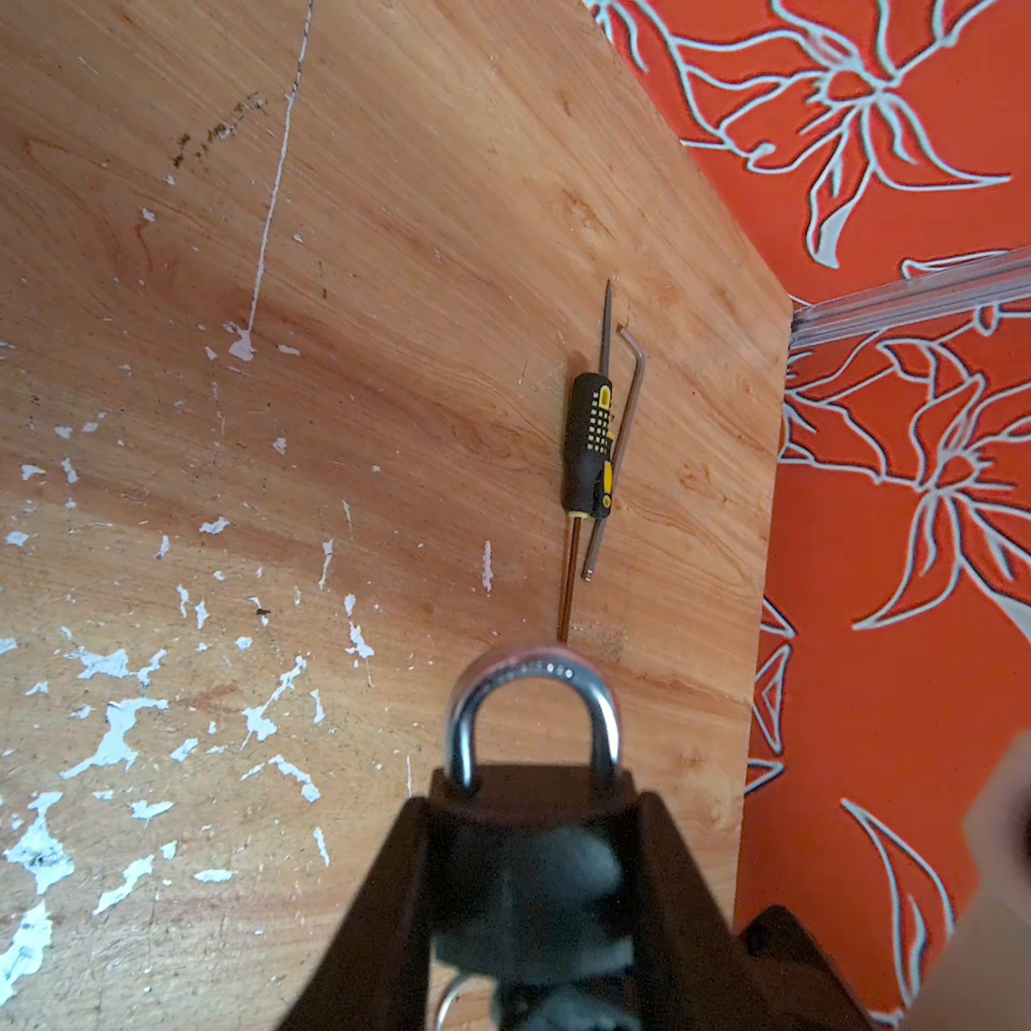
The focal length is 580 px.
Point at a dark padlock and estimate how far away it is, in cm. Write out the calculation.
Location: (533, 828)
Edges: (430, 815), (632, 815)
Size in the image = 632 - 430 = 202 px
Physical size ≈ 2.9 cm
Depth = focal length × physical size / size in the image = 580 × 2.9 / 202 = 8.3 cm
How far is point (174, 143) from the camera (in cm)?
24.8
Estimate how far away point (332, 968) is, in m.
0.062
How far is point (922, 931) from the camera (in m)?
0.506
